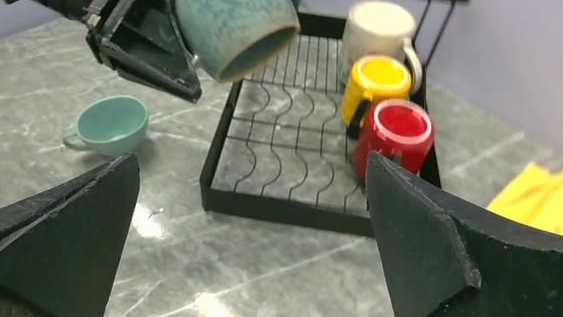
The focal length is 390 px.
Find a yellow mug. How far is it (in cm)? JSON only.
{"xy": [379, 78], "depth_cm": 53.7}
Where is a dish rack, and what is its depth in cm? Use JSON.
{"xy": [278, 166], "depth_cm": 55.4}
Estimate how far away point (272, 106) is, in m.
0.639
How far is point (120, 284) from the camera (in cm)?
43.8
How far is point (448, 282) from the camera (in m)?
0.080
